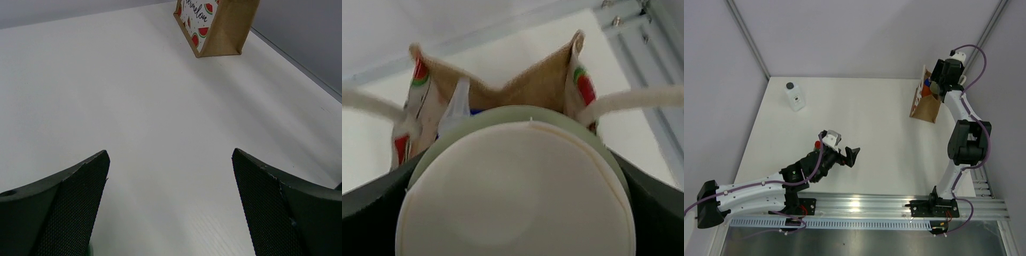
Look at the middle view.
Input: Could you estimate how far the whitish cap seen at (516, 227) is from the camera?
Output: 7.8 cm.
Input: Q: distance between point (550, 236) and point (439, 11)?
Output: 34.0 cm.
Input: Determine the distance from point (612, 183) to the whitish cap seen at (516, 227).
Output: 2.5 cm.
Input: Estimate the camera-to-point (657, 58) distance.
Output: 40.0 cm.
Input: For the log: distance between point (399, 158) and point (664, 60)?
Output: 32.5 cm.
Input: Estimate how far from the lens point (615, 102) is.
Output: 18.5 cm.
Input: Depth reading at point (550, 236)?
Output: 7.7 cm.
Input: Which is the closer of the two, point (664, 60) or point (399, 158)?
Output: Point (399, 158).
